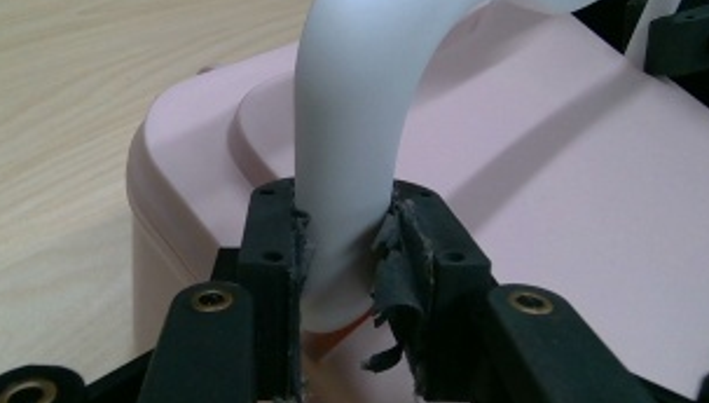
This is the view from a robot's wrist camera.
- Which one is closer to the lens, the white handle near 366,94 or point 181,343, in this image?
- Point 181,343.
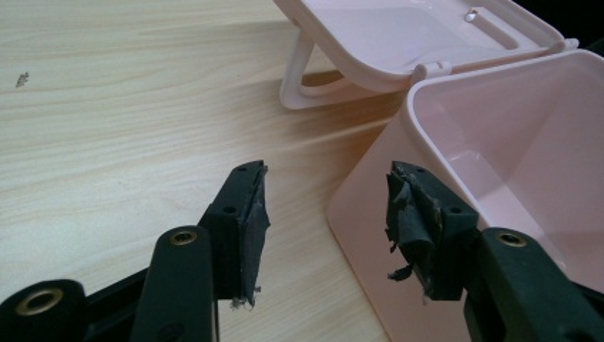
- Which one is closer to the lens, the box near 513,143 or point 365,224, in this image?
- Point 365,224.
